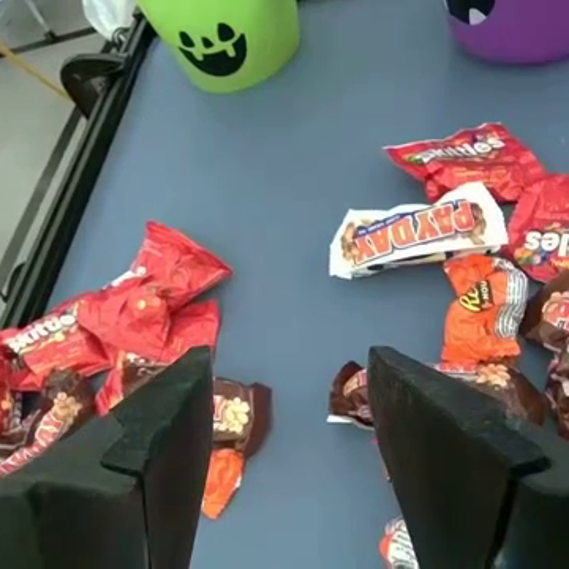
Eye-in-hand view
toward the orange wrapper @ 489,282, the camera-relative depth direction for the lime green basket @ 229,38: closer
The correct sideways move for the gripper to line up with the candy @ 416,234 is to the right.
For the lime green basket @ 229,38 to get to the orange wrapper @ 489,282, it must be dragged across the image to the right.
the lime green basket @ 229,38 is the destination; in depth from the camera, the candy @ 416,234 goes farther
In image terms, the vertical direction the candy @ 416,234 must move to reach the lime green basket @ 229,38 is up.
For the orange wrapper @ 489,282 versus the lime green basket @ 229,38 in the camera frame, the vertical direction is down.
